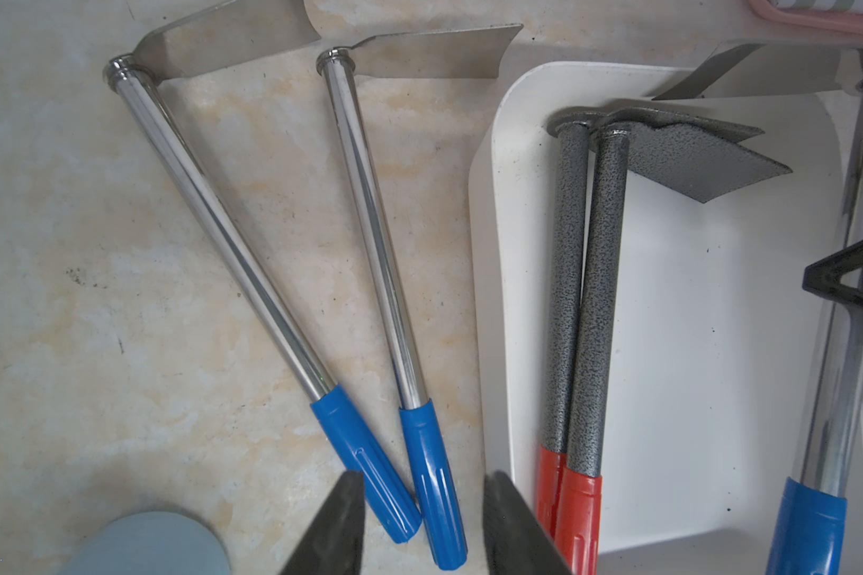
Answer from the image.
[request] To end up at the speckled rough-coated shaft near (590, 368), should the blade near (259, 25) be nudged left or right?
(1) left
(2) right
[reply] 2
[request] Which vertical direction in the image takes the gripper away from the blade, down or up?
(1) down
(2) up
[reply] 1
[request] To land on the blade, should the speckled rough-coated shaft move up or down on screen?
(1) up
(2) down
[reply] 1
